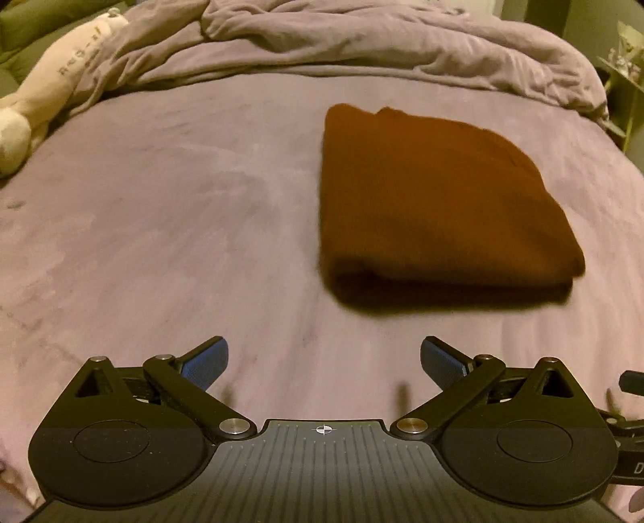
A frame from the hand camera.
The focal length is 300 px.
**At what distance from the camera does point (455,375) appear?
[A] 21cm [B] 5cm [C] 2cm [D] 10cm**
[D] 10cm

**depth of point (97,330)
[A] 19cm [B] 4cm [C] 9cm [D] 41cm**
[A] 19cm

**How far does point (333,281) lie from the point of view of this shot?
[A] 5cm [B] 2cm [C] 10cm [D] 22cm**
[D] 22cm

**At what distance from the camera does point (112,100) appear?
[A] 48cm [B] 77cm [C] 121cm**
[A] 48cm

**Compute the depth of point (327,351) in camera coordinates.
[A] 175cm [B] 83cm [C] 19cm [D] 39cm**
[C] 19cm

**Is point (381,201) out past 36cm from the camera?
[A] No [B] Yes**
[A] No

**how far away is point (400,216) from the camera in this shot
[A] 10cm [B] 19cm [C] 81cm [D] 40cm**
[B] 19cm

